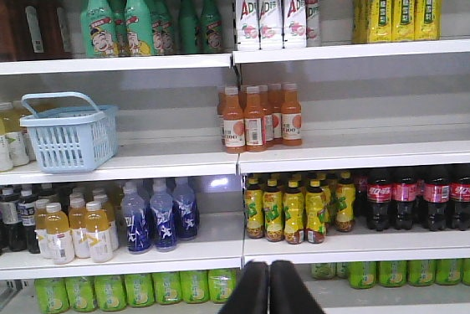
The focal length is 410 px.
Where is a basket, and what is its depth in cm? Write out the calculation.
Pixel: (73, 138)
Opposite edges: (28, 132), (115, 132)
Span in pixels = 115 - 28 = 87 px
Actual span ≈ 24.8 cm
Depth = focal length * actual span / span in pixels = 410 * 24.8 / 87 = 116.9 cm
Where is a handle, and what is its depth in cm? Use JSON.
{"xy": [47, 95], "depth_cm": 107.2}
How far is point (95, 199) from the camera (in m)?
1.265
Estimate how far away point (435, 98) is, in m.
1.443
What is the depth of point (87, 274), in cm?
125.5
